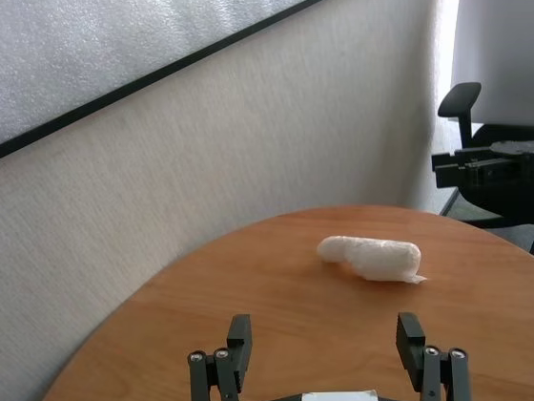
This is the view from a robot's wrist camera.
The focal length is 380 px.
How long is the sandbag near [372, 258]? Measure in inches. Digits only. 5
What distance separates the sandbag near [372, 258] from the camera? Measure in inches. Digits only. 16
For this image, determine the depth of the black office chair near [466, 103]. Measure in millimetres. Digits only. 1102
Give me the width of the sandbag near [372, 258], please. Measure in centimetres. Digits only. 5
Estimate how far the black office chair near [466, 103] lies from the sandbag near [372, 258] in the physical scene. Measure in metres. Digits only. 0.89
